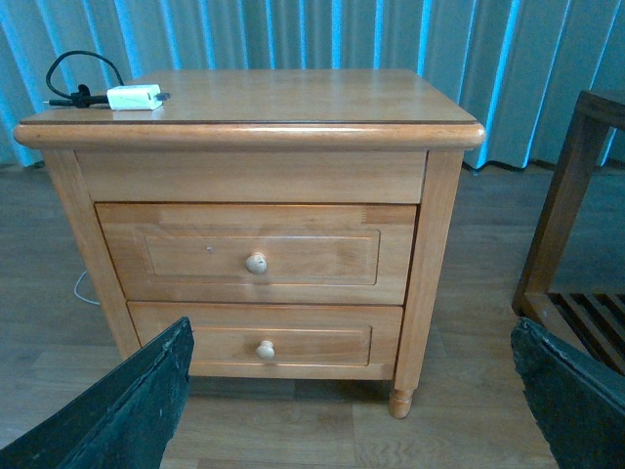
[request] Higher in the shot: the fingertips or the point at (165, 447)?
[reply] The fingertips
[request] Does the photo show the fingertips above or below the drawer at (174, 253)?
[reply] Below
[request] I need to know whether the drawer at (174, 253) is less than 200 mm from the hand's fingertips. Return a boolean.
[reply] False
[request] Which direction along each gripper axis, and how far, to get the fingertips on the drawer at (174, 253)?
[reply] Left: 180 mm, down: 184 mm and forward: 327 mm
